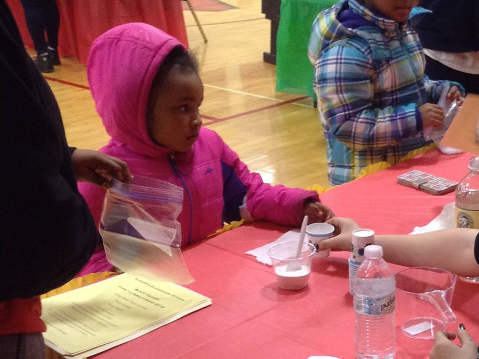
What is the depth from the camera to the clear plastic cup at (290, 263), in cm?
173.6
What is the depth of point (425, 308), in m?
1.623
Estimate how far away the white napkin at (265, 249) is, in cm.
188.7
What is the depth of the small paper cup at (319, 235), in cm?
185.1
